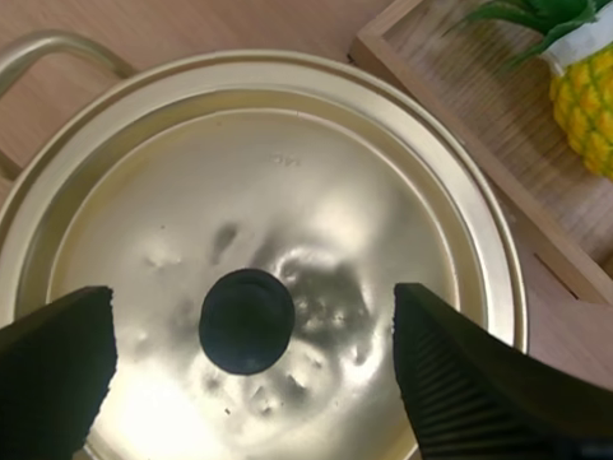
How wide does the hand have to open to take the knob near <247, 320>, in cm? The knob near <247, 320>: about 2.7 cm.
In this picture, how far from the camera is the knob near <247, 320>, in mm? Its depth is about 130 mm.
